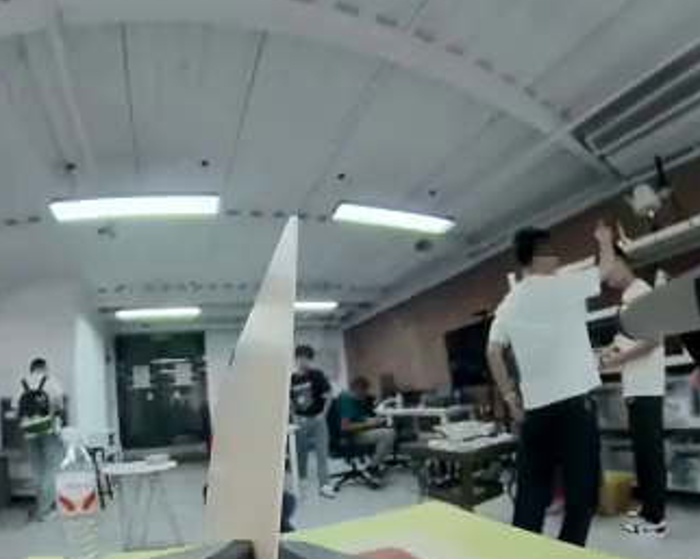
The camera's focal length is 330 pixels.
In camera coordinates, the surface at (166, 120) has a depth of 200.2 cm.
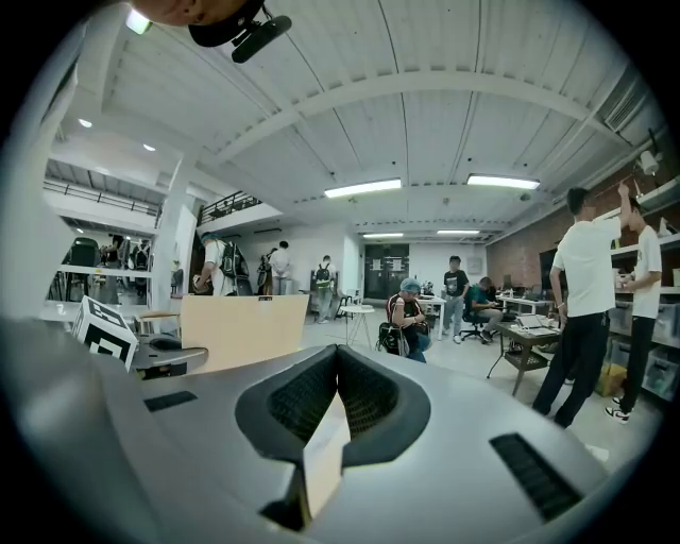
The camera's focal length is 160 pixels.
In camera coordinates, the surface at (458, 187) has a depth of 244.0 cm.
